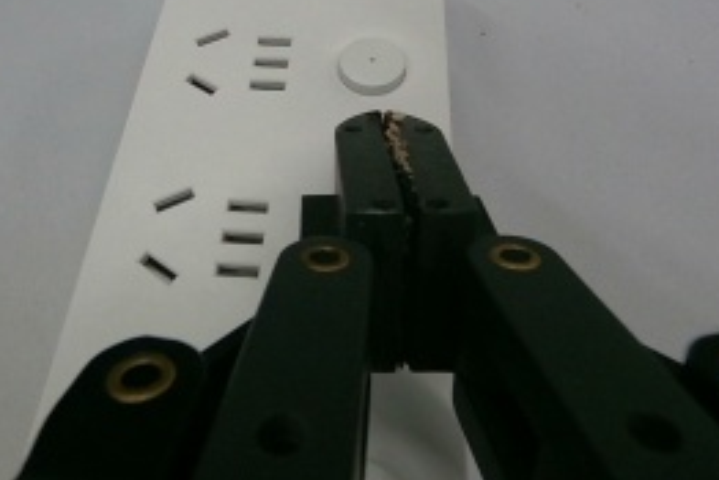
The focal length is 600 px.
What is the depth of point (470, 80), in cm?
16.4
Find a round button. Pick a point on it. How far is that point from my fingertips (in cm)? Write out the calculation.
Where the fingertips would meet: pixel (378, 199), depth ≈ 11.2 cm
Round button: pixel (374, 64), depth ≈ 12.5 cm
Forward = object depth - fingertip depth = 12.5 - 11.2 = 1.3 cm
Right of the fingertips ≈ 0.0 cm
Down from the fingertips ≈ -2.7 cm
Straight-line distance = √(forward² + right² + down²) = √(1.3² + 0.0² + (-2.7)²) = 3.0 cm
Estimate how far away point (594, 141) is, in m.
0.15
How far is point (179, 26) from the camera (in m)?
0.14
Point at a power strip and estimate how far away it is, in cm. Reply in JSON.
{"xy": [297, 42], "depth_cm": 13.2}
